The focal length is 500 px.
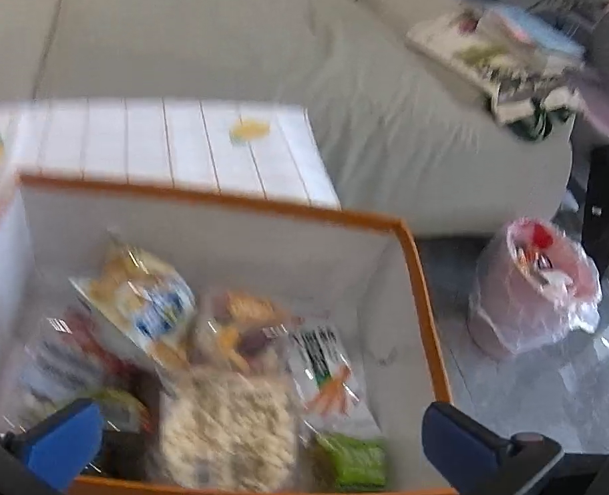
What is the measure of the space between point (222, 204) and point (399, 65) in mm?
646

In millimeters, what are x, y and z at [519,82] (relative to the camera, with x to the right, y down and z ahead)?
(423, -326, 880)

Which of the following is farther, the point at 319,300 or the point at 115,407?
the point at 319,300

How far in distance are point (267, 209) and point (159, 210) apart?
0.077 m

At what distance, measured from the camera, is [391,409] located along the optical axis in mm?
340

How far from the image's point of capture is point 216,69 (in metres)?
0.697

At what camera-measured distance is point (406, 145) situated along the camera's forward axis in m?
0.812

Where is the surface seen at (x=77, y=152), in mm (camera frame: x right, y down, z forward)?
(-248, -109, 509)

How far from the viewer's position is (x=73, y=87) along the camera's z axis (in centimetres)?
61.3

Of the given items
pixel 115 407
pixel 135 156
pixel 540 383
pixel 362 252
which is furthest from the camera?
pixel 540 383

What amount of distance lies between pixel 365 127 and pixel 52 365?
60.8 cm

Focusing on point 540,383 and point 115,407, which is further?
point 540,383

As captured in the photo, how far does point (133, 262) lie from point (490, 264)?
0.750 meters

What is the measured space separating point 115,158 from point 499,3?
1288mm

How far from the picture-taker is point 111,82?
63.2 cm

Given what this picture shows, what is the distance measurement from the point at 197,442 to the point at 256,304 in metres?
0.115

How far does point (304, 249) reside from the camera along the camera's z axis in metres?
0.389

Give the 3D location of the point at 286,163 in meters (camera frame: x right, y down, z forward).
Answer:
(-0.021, -0.099, 0.584)

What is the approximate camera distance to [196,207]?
35.0cm

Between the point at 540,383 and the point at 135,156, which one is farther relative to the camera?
the point at 540,383

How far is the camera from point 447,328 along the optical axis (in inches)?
39.64

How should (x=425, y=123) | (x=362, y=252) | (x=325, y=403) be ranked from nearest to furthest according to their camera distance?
(x=325, y=403) → (x=362, y=252) → (x=425, y=123)

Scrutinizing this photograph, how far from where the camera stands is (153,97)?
0.632 meters
